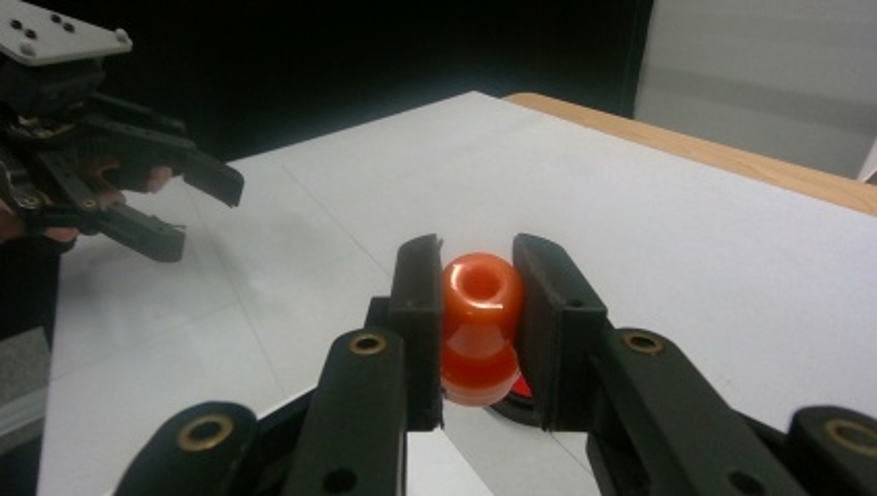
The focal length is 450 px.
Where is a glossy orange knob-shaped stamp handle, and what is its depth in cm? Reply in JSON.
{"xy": [476, 323], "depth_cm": 9.0}
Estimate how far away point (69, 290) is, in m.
0.322
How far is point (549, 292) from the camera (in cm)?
7.9
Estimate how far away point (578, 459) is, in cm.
19.2
